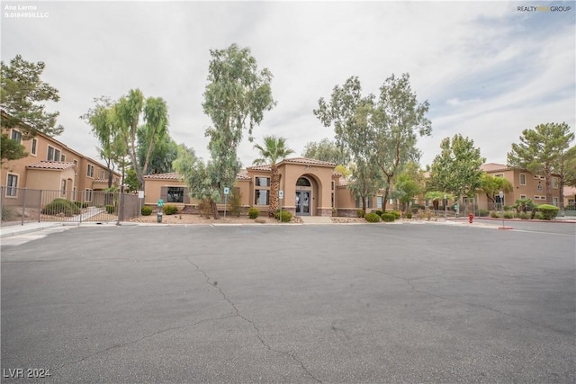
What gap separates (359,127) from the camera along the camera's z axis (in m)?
30.8

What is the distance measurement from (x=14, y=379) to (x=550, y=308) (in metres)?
6.84

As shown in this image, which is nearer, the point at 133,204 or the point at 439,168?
the point at 133,204

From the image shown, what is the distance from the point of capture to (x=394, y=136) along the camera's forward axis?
30.1 metres

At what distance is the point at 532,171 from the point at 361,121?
31626mm

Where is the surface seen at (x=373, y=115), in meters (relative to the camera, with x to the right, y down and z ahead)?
(8.68, -7.73, 29.55)

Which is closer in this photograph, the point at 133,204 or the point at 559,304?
the point at 559,304

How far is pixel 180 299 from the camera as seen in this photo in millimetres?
4730

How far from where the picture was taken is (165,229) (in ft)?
56.6

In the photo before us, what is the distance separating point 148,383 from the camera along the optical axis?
2494 millimetres

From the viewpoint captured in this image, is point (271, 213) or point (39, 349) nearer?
point (39, 349)

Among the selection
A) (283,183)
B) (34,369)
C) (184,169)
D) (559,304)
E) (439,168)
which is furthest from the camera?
(439,168)

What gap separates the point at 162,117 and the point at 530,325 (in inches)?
1444

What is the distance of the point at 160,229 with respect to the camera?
678 inches

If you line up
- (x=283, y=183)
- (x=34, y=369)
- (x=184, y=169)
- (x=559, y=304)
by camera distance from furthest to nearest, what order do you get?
1. (x=283, y=183)
2. (x=184, y=169)
3. (x=559, y=304)
4. (x=34, y=369)

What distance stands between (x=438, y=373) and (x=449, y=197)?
147 ft

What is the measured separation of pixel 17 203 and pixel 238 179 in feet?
56.9

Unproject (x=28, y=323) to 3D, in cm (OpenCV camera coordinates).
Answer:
(-327, 166, 369)

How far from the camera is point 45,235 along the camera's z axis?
13.2 metres

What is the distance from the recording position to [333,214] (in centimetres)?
3384

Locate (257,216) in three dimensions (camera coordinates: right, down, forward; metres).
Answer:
(-2.82, 2.28, 27.41)

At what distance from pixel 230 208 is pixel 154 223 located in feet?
25.9

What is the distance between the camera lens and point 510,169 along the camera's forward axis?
147ft
